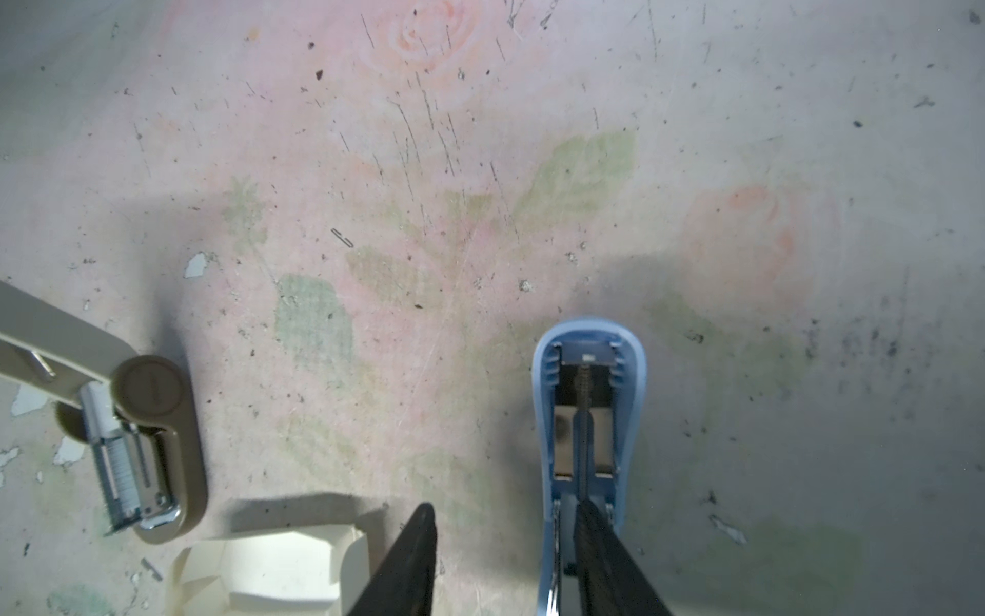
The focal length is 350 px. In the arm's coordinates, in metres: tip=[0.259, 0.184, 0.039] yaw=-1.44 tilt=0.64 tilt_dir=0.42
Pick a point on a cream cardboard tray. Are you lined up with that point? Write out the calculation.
Cream cardboard tray: pixel (267, 570)
Going straight down, the gripper lands at: (513, 488)
Gap right in the image ≈ -0.095 m
Gap up in the image ≈ -0.032 m
Image right, in the arm's axes = (cos(yaw), sin(yaw)) = (cos(-1.44), sin(-1.44)) = (0.130, -0.991)
Image up, in the arm's axes = (-sin(yaw), cos(yaw)) = (0.991, 0.130)
Move = gap right × image right + gap up × image up = -0.095 × (0.130, -0.991) + (-0.032) × (0.991, 0.130) = (-0.044, 0.090) m
New position = tip + move = (0.259, 0.184) + (-0.044, 0.090) = (0.215, 0.274) m
Distance to move = √((-0.044)² + 0.090²) = 0.100 m
Lined up (within 0.02 m)? 0.100 ≥ 0.02, so no
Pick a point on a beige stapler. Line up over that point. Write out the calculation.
Beige stapler: pixel (149, 443)
Going straight down, the gripper lands at: (513, 488)
Gap right in the image ≈ -0.136 m
Gap up in the image ≈ 0.013 m
Image right, in the arm's axes = (cos(yaw), sin(yaw)) = (cos(-1.44), sin(-1.44)) = (0.130, -0.991)
Image up, in the arm's axes = (-sin(yaw), cos(yaw)) = (0.991, 0.130)
Move = gap right × image right + gap up × image up = -0.136 × (0.130, -0.991) + 0.013 × (0.991, 0.130) = (-0.005, 0.136) m
New position = tip + move = (0.259, 0.184) + (-0.005, 0.136) = (0.254, 0.320) m
Distance to move = √((-0.005)² + 0.136²) = 0.136 m
Lined up before moving (within 0.02 m)? 0.136 ≥ 0.02, so no
